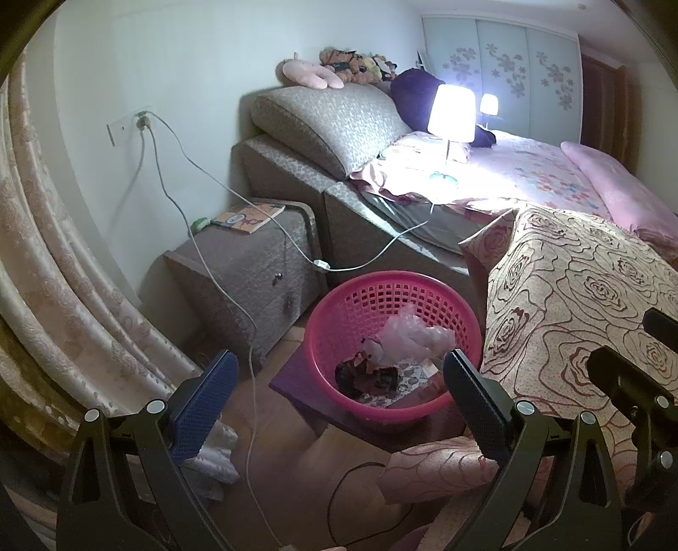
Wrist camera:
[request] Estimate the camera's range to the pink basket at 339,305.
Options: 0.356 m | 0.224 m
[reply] 0.356 m
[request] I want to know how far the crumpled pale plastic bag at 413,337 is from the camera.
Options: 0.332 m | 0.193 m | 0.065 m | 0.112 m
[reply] 0.332 m
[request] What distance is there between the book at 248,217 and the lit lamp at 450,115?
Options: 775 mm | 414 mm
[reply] 775 mm
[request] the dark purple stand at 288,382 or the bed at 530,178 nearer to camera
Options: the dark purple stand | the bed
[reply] the dark purple stand
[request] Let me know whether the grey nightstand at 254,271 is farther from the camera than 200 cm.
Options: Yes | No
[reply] No
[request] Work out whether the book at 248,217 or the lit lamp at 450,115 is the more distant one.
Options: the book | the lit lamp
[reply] the book
